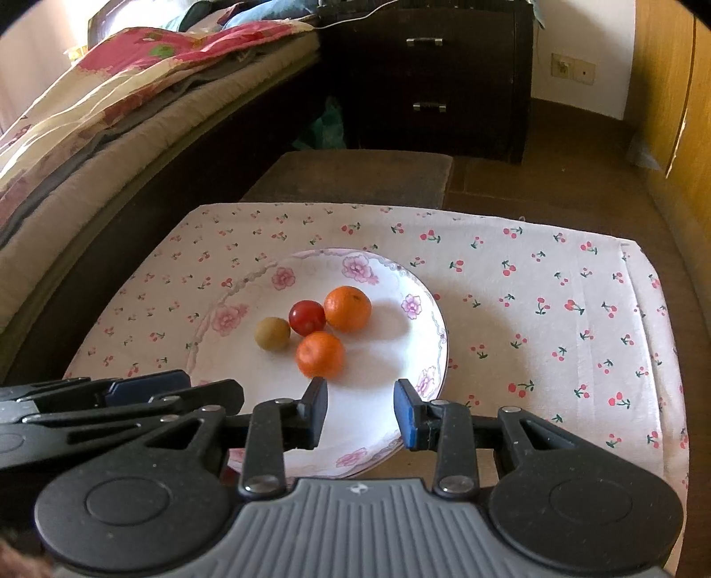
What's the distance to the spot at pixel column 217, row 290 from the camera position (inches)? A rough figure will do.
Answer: ~12 in
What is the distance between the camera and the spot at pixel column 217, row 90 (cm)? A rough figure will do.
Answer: ~44 cm
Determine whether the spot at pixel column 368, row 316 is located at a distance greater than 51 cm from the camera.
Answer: No
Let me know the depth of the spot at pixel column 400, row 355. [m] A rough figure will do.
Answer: ~0.23 m
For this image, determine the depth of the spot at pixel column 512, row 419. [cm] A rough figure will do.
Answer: ~8 cm
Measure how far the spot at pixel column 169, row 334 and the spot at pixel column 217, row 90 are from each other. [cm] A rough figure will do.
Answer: ~44 cm
